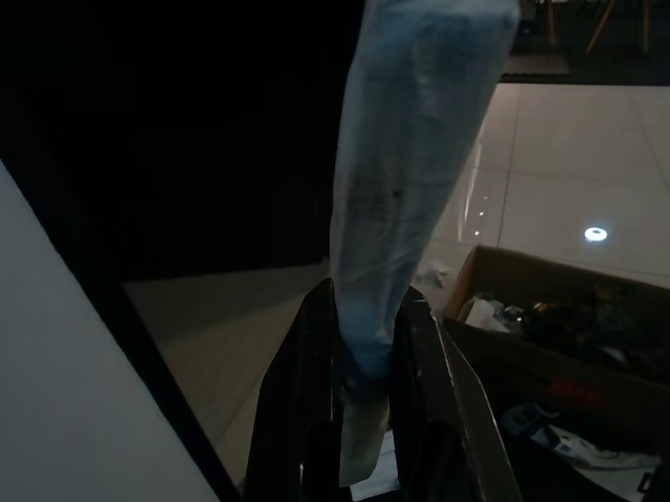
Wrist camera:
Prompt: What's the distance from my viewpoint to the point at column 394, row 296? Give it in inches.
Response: 2.7 inches.

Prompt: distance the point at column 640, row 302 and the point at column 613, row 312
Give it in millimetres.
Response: 56 millimetres.

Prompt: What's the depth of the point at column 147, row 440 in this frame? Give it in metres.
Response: 0.481 metres.

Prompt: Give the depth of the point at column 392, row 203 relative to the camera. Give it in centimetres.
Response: 5.9 centimetres.

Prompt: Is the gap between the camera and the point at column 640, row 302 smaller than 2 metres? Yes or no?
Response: Yes.

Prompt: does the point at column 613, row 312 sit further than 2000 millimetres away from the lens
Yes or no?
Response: No.

